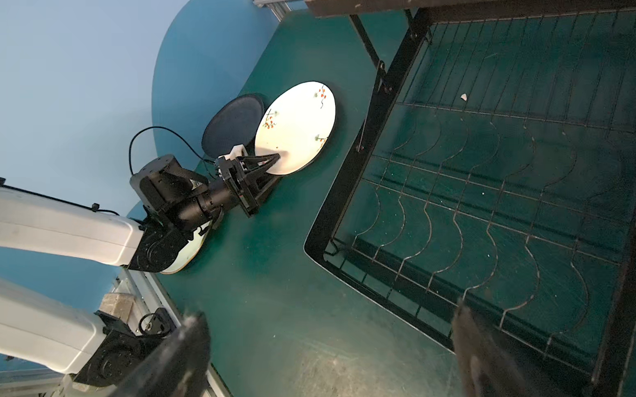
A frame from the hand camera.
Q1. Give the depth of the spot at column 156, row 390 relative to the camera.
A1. Maybe 8.0 cm.

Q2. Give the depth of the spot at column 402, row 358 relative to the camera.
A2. Maybe 33.1 cm.

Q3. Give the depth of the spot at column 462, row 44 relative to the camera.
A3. Maybe 40.3 cm.

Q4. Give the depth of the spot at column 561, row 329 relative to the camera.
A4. Maybe 26.5 cm.

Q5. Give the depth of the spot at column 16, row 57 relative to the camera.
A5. Maybe 46.7 cm.

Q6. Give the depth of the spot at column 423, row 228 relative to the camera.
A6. Maybe 35.8 cm.

